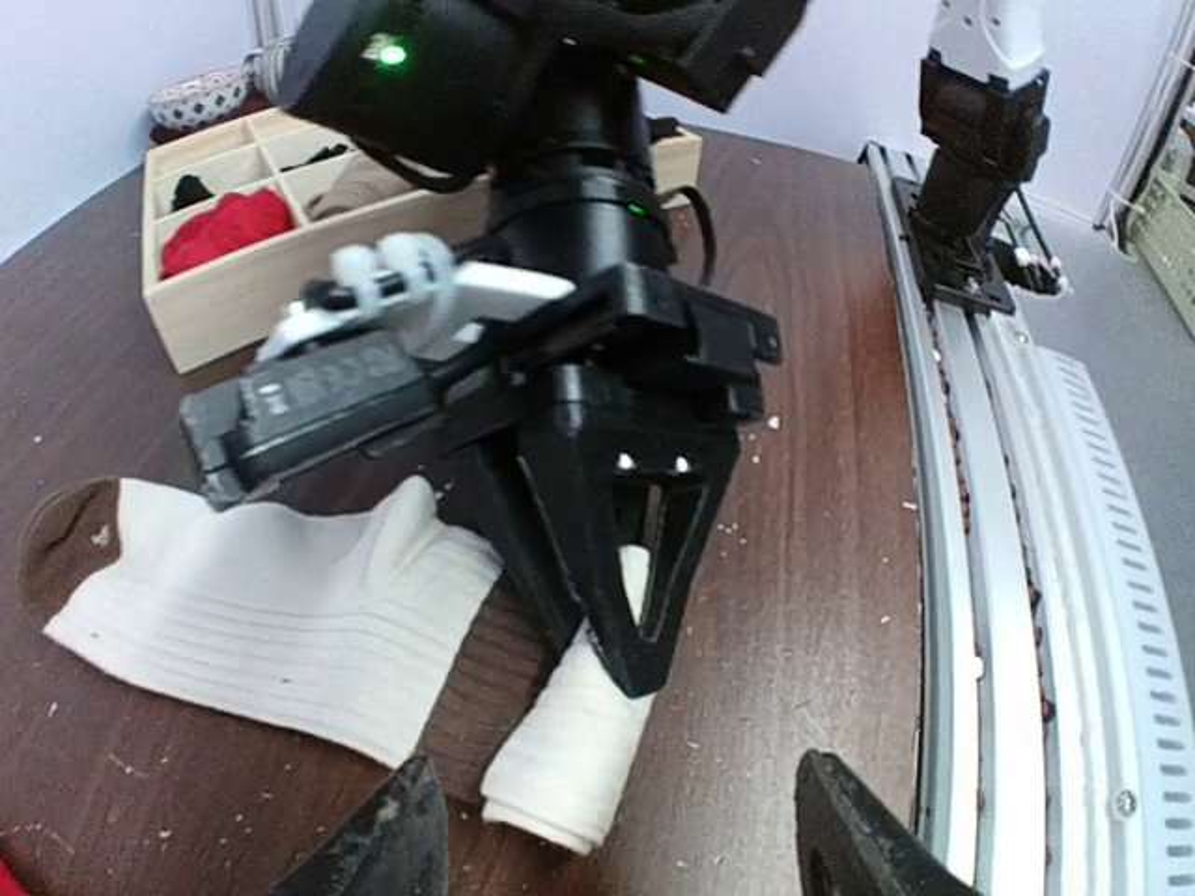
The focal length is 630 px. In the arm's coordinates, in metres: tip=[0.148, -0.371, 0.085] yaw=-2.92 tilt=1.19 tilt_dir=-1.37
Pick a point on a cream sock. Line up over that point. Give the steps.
Cream sock: at (322, 626)
Going straight down, the gripper lands at: (607, 842)
Gap right in the image ≈ -0.093 m
Gap up in the image ≈ 0.061 m
Image right, in the arm's axes = (cos(yaw), sin(yaw)) = (cos(-2.92), sin(-2.92)) = (-0.976, -0.220)
Image up, in the arm's axes = (-sin(yaw), cos(yaw)) = (0.220, -0.976)
Move = gap right × image right + gap up × image up = -0.093 × (-0.976, -0.220) + 0.061 × (0.220, -0.976) = (0.104, -0.039) m
New position = tip + move = (0.148, -0.371) + (0.104, -0.039) = (0.252, -0.410) m
Distance to move = √(0.104² + (-0.039)²) = 0.111 m
Lined up before moving (within 0.02 m)? 0.111 ≥ 0.02, so no
